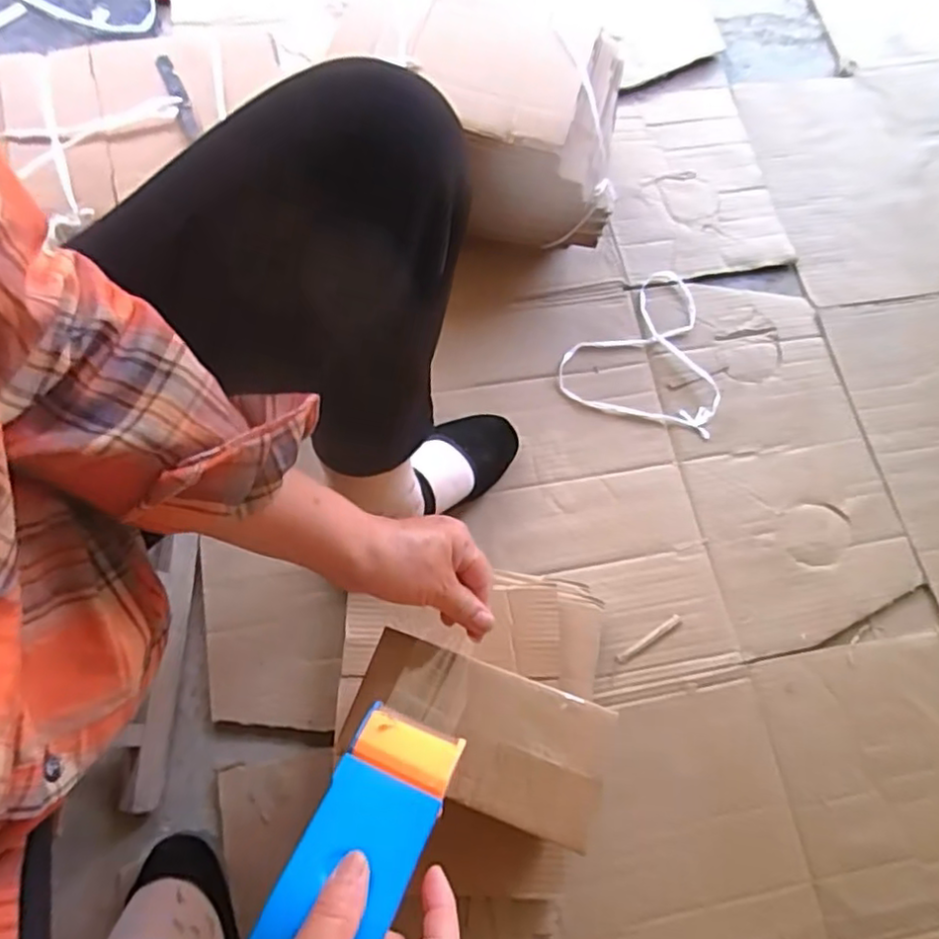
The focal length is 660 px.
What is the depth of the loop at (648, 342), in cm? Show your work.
Opposite edges: (662, 271), (662, 426)
Actual size ≈ 18.3 cm
Size in the image = 426 - 271 = 155 px
Distance = focal length · actual size / size in the image = 660 · 18.3 / 155 = 77.9 cm
